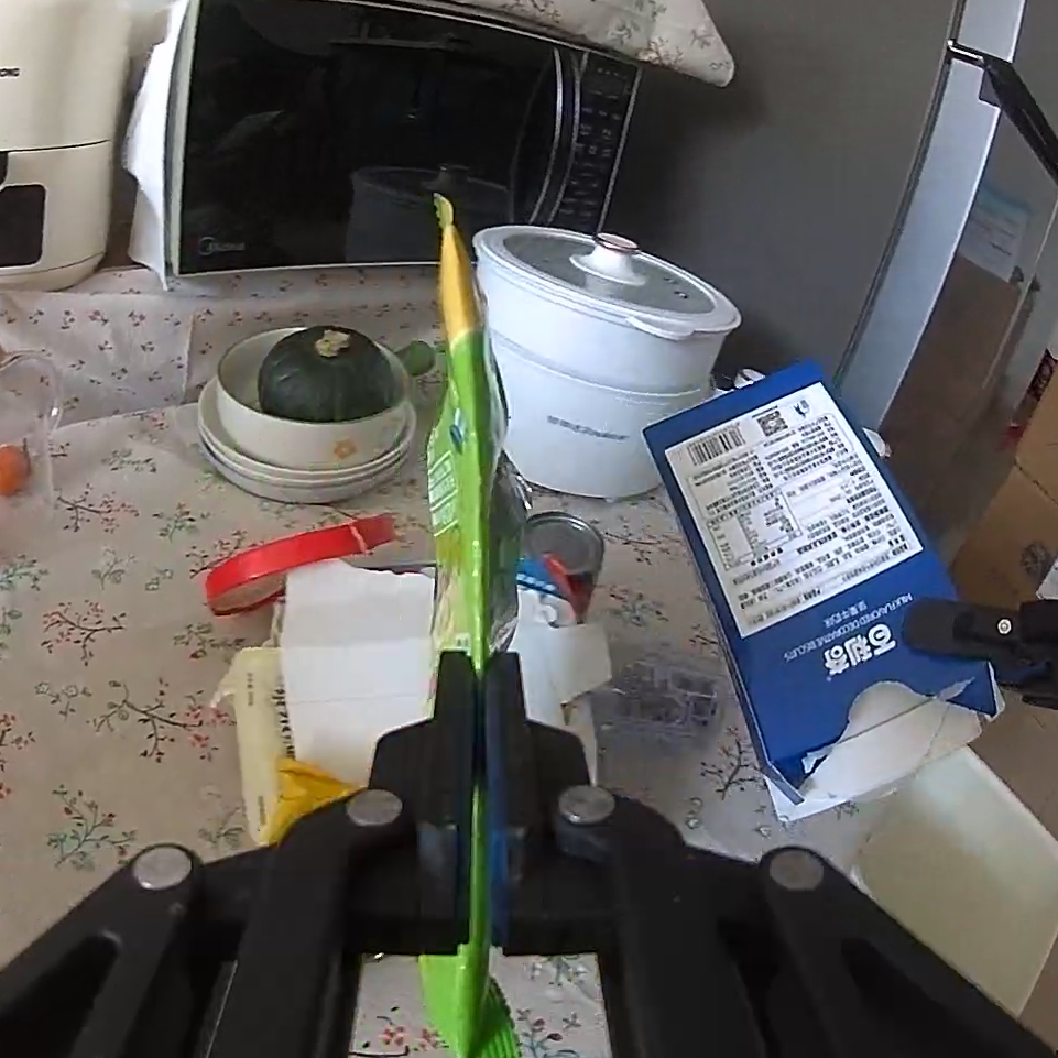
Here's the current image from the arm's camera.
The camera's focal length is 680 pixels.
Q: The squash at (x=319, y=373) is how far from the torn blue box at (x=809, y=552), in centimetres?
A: around 34.3 cm
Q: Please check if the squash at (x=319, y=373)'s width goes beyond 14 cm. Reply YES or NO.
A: NO
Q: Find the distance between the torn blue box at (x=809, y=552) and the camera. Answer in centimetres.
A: around 23.8 cm
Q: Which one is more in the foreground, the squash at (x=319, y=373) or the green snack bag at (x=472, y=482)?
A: the green snack bag
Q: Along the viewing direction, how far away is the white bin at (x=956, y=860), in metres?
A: around 0.462 m
